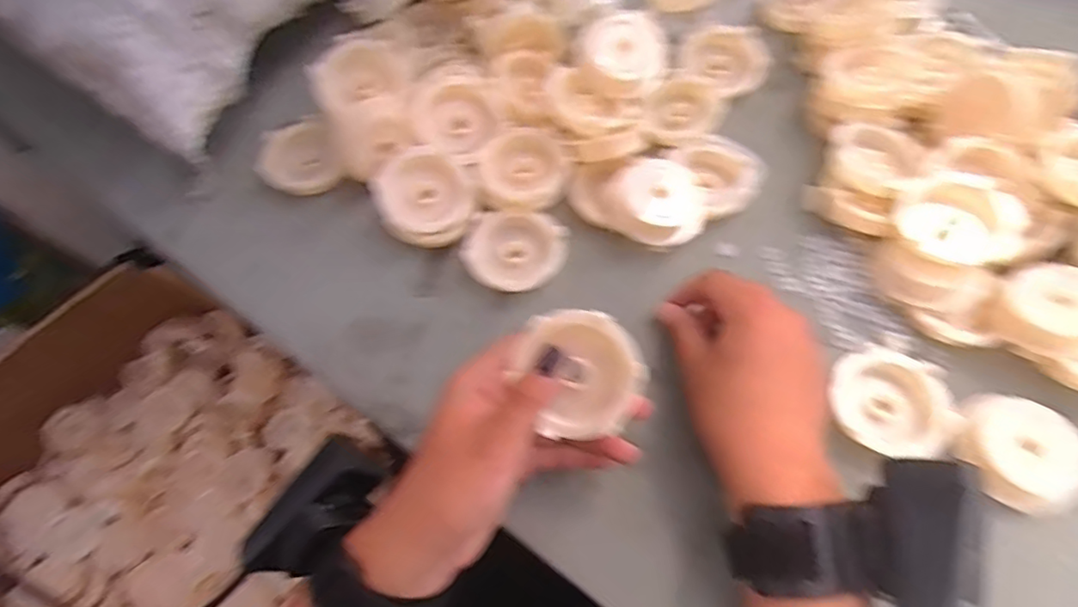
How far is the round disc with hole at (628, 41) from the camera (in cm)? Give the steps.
Edges: (578, 45), (668, 45)
Real span ≈ 6.2 cm
Span in the image = 668 - 578 = 90 px
Focal length ≈ 580 px
Depth = focal length × real span / span in the image = 580 × 6.2 / 90 = 40.0 cm
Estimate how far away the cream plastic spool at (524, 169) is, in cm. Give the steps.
Edges: (476, 167), (572, 167)
Real span ≈ 6.4 cm
Span in the image = 572 - 476 = 96 px
Depth = focal length × real span / span in the image = 580 × 6.4 / 96 = 38.7 cm
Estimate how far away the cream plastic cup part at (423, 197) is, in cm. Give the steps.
Edges: (370, 191), (477, 191)
Real span ≈ 7.0 cm
Span in the image = 477 - 370 = 107 px
Depth = focal length × real span / span in the image = 580 × 7.0 / 107 = 37.9 cm
